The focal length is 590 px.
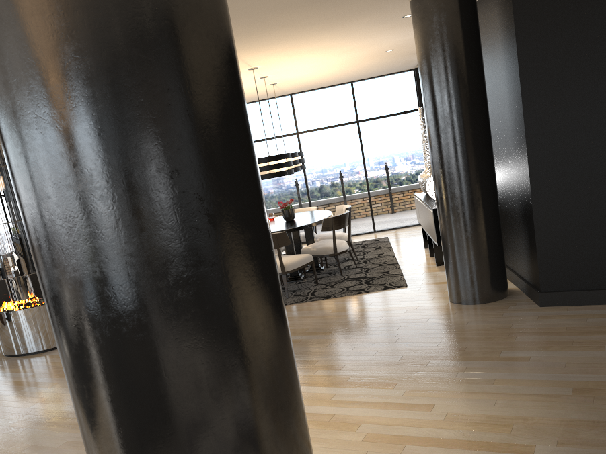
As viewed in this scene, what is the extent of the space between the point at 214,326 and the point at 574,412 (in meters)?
2.19

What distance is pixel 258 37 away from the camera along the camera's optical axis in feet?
18.7

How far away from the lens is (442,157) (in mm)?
5381

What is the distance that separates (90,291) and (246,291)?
1.77 feet

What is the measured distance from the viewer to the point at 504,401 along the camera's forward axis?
3427mm

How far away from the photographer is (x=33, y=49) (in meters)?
1.90

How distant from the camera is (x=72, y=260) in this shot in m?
1.98

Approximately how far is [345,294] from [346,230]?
4582 mm

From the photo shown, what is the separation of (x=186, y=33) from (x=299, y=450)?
1.61 metres

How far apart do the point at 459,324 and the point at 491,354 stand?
2.55 ft

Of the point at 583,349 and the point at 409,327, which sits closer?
the point at 583,349

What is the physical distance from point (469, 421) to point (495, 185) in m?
2.74

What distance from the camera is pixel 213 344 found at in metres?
2.08

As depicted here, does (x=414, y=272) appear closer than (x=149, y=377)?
No

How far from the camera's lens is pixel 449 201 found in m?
5.41

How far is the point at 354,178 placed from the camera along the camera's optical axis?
36.3ft

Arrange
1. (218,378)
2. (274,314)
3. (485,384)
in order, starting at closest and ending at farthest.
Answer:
(218,378)
(274,314)
(485,384)

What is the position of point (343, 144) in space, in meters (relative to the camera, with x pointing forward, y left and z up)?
(10.99, -0.73, 1.48)

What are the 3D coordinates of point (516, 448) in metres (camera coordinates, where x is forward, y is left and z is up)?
(2.89, -1.06, -1.11)

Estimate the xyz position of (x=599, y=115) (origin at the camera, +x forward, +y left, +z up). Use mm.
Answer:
(4648, -2247, 835)

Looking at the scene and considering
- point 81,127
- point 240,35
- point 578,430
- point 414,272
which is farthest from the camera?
point 414,272

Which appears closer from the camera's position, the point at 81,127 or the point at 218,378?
the point at 81,127

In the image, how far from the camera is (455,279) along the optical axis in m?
5.54
